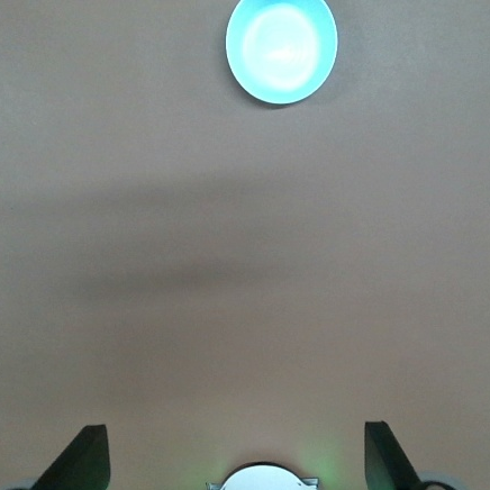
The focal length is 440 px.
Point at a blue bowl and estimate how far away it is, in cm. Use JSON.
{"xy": [281, 42], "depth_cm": 49.4}
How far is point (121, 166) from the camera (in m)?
0.549
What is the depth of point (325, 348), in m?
0.633
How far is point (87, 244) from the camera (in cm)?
58.4
